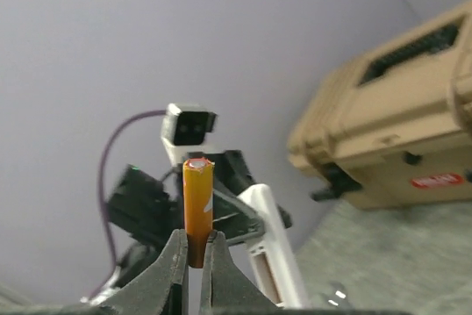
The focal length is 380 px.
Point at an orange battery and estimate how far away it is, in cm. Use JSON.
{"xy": [196, 167], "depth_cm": 12.9}
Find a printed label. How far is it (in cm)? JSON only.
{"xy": [441, 180], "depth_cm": 56.4}
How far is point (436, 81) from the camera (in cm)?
46.5
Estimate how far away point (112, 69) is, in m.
0.70
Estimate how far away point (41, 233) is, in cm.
70.8
